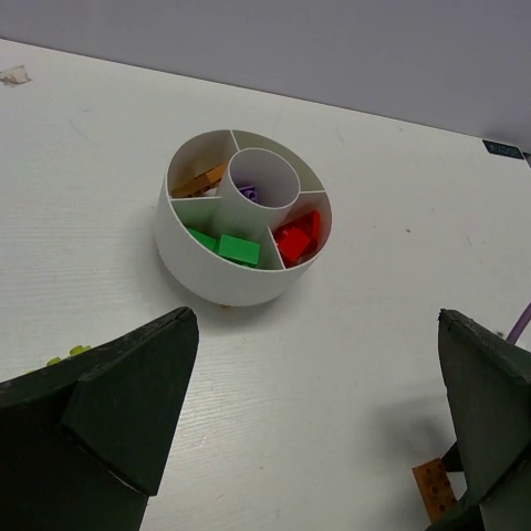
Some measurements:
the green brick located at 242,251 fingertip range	8.1 in
